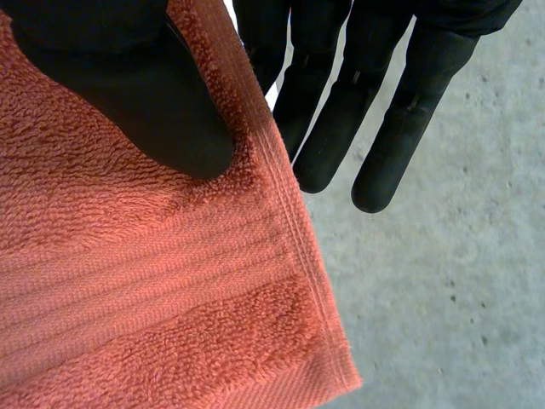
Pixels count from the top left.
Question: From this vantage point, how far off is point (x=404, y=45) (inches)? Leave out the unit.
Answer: 18.3

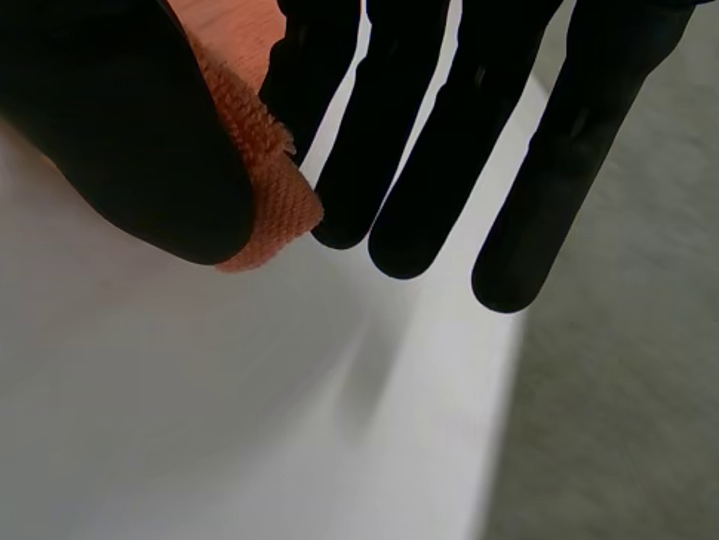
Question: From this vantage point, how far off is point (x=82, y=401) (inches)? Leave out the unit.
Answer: 4.6

